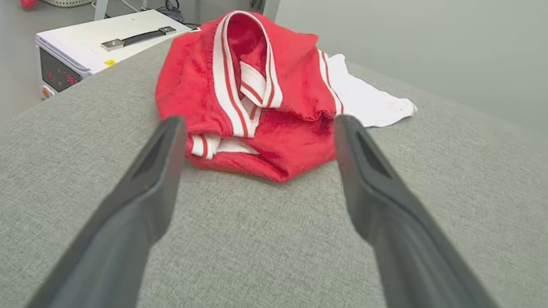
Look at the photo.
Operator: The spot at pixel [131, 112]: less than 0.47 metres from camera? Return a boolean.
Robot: true
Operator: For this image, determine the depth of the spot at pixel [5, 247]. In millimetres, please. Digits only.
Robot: 213
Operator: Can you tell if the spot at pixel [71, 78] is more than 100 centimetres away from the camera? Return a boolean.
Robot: false
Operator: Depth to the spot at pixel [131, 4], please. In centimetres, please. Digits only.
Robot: 134.6
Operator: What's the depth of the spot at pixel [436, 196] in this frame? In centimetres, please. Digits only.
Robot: 31.7
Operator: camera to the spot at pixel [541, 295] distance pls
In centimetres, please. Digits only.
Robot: 26.9
